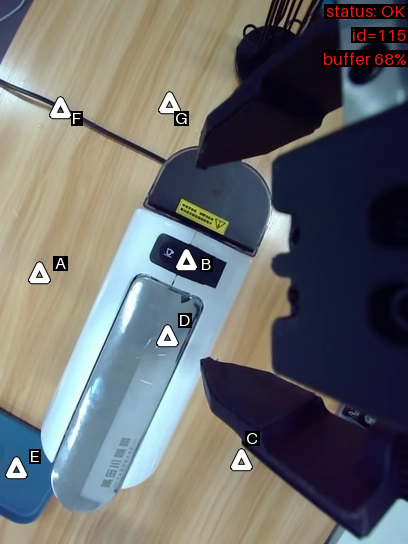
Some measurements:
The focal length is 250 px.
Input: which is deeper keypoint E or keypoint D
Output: Keypoint E
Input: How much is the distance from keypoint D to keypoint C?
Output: 37.0 cm
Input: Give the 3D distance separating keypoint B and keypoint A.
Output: 31.5 cm
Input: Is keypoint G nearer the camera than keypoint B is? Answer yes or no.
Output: No
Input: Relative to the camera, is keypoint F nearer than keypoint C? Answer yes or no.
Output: Yes
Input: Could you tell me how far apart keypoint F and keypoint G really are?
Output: 15.4 cm
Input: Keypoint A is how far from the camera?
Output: 36.8 cm
